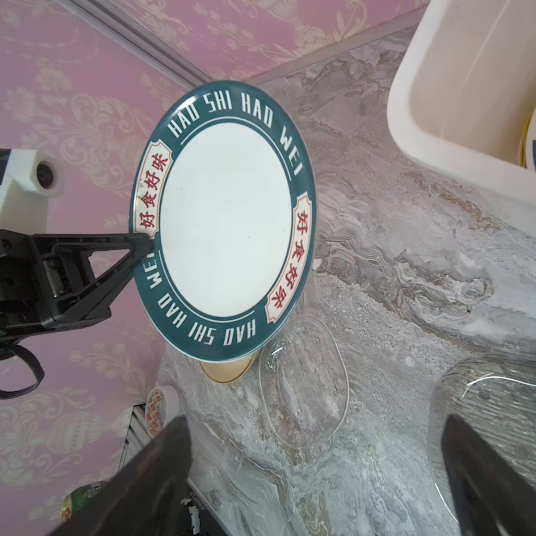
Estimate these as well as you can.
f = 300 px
left or right for the plastic bin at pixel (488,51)
=> Right
Am I to the right of the plate at pixel (224,207), meaning I should slide left?
=> Yep
Determine if the end effector, advanced 370 millimetres along its pointing direction, would still be short of the plastic bin.
=> Nope
90 millimetres forward along the gripper axis — would that still leave it short of the plate at pixel (224,207)?
=> Yep
